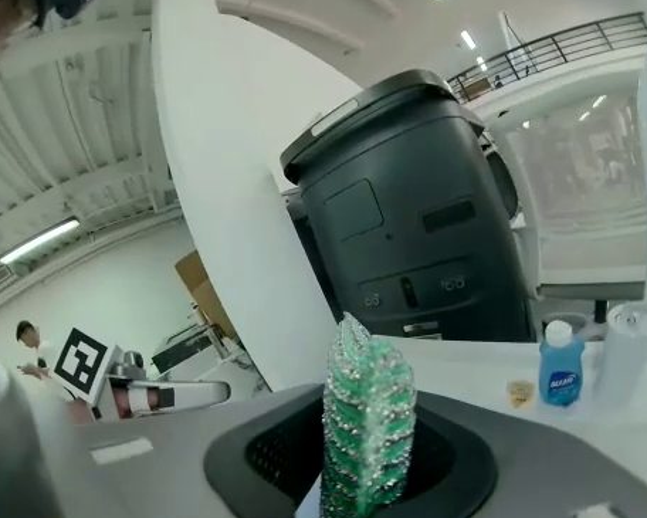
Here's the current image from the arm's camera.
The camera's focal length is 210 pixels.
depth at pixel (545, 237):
415 millimeters
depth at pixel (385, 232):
512 millimeters
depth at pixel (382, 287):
554 millimeters
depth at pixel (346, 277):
621 millimeters
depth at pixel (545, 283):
407 millimeters
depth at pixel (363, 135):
477 millimeters
